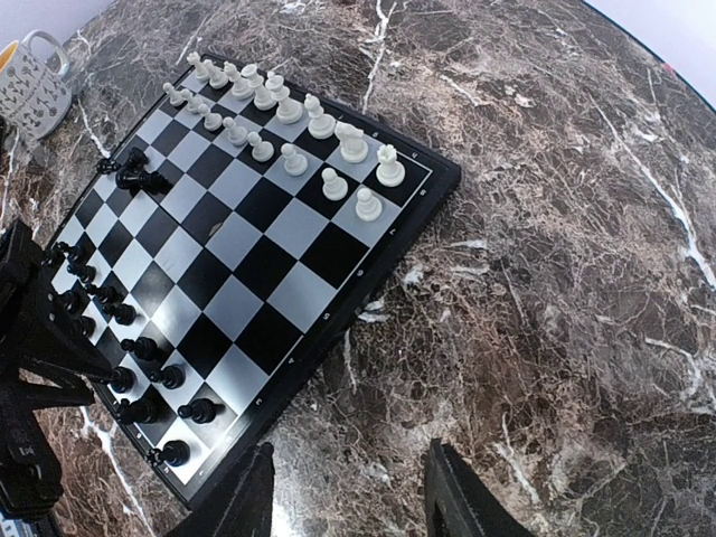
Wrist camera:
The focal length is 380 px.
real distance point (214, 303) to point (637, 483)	30 centimetres.
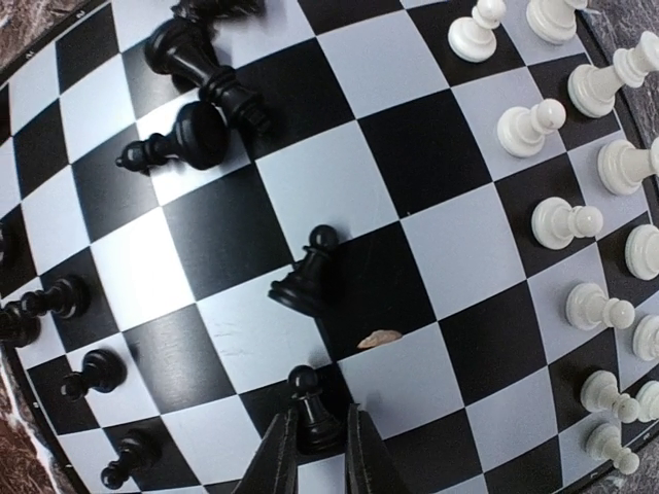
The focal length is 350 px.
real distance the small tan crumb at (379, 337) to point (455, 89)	8 centimetres.
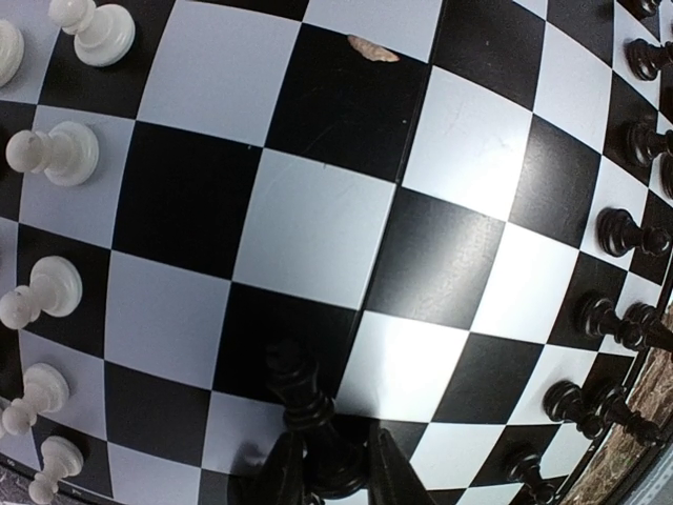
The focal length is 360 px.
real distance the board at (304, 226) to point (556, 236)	7 centimetres.
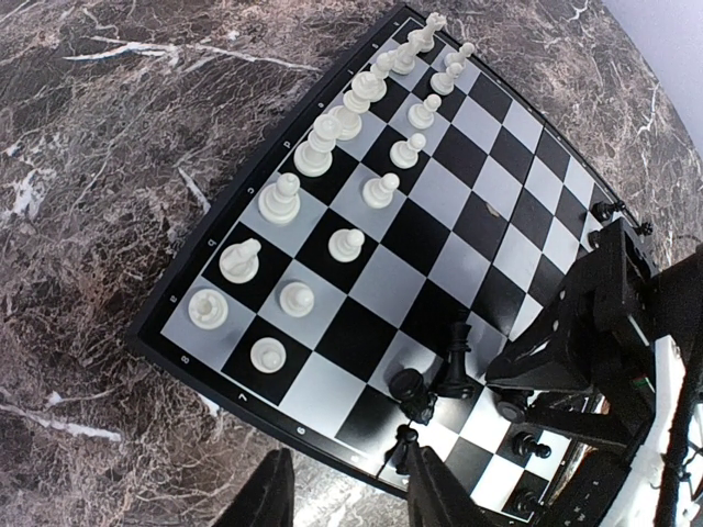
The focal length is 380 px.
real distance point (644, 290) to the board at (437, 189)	12 centimetres.
